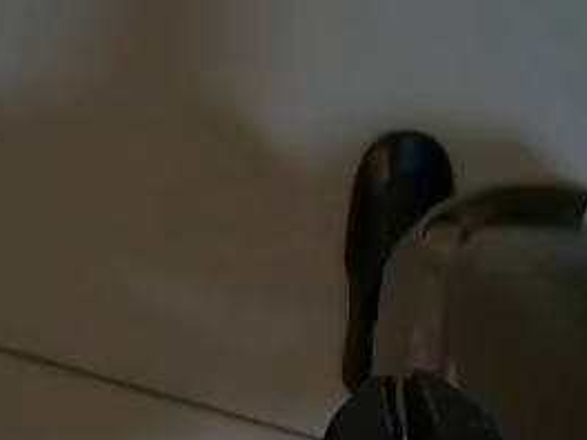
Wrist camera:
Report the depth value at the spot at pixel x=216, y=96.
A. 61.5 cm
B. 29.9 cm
A.
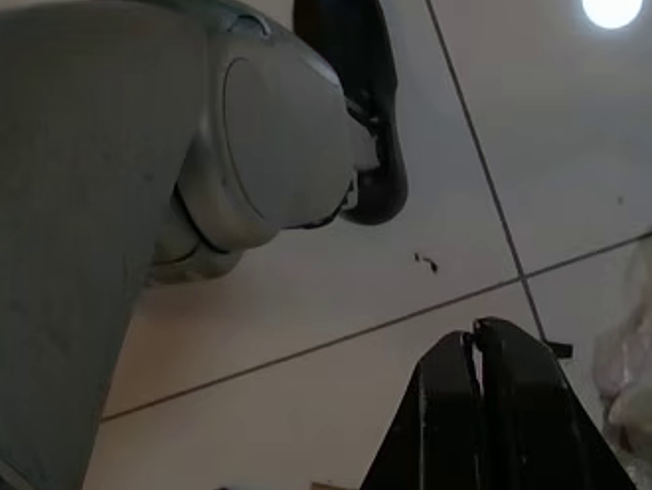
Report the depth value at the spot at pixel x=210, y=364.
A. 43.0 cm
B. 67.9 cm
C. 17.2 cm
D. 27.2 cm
B.
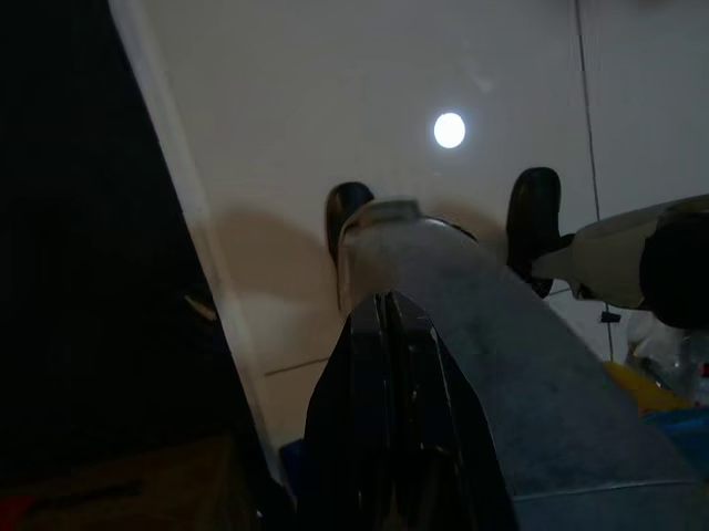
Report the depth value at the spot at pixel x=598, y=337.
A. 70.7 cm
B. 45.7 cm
A.
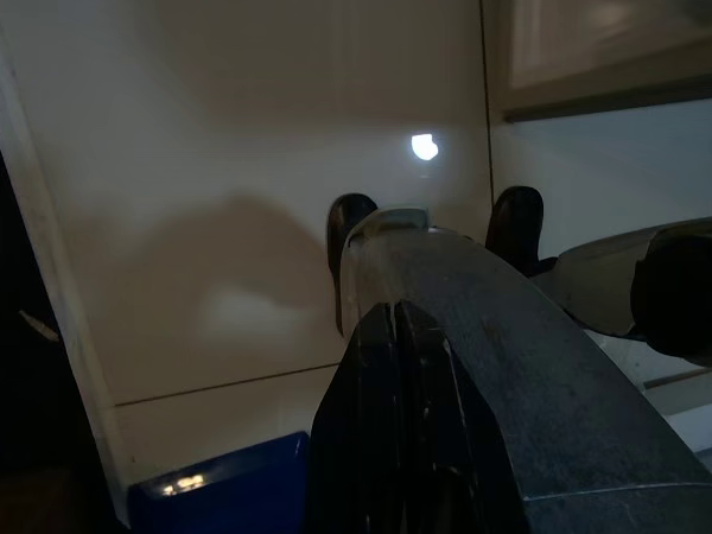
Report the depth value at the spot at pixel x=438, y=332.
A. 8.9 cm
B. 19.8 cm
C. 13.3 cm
A.
